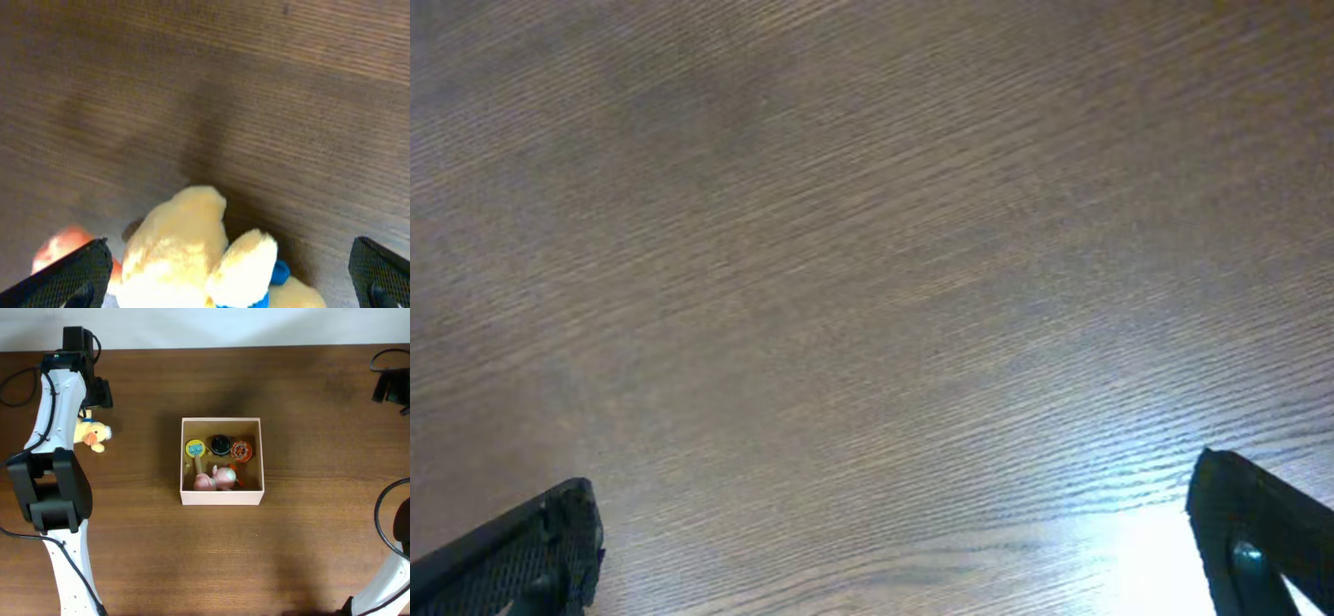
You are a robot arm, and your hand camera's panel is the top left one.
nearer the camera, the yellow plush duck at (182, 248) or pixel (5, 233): the yellow plush duck at (182, 248)
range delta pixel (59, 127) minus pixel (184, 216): 6.9 cm
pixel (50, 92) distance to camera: 21.6 cm
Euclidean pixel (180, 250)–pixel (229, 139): 7.4 cm
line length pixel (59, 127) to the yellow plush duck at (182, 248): 14.2 cm
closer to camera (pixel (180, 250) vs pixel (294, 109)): pixel (180, 250)
